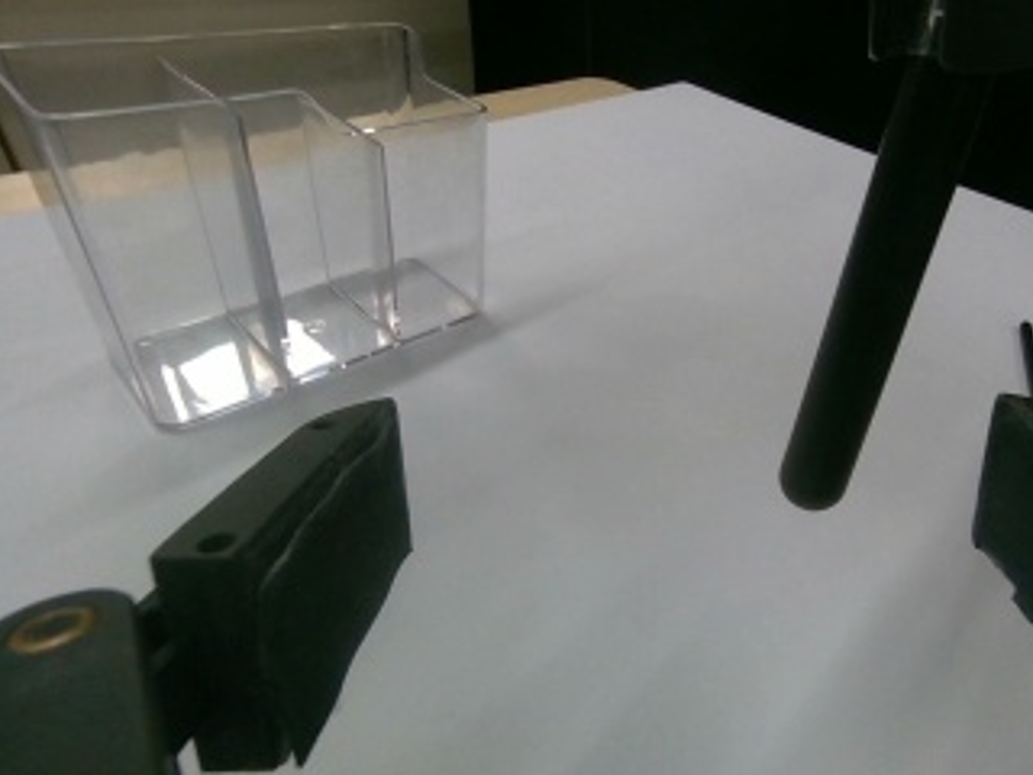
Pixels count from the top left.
If the dark shaft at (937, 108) were pushed to the left in the image, would it end up nearer the photo's centre?

Yes

If the camera pans left, does the dark shaft leave the frame later or earlier than whatever is at the centre right now?

Earlier

